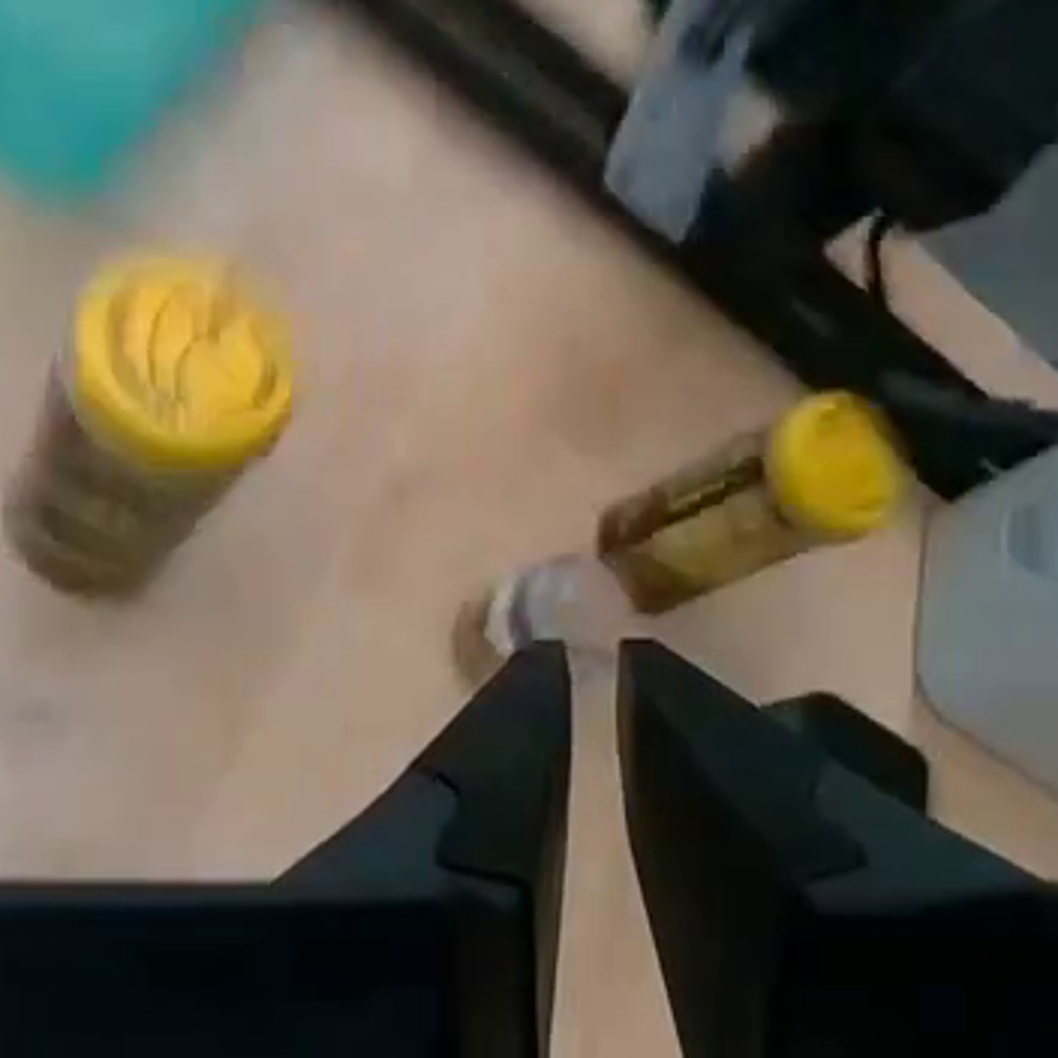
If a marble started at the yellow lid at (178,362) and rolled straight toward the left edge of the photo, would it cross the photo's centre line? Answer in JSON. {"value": "no"}
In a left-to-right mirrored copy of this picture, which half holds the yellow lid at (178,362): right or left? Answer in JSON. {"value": "right"}
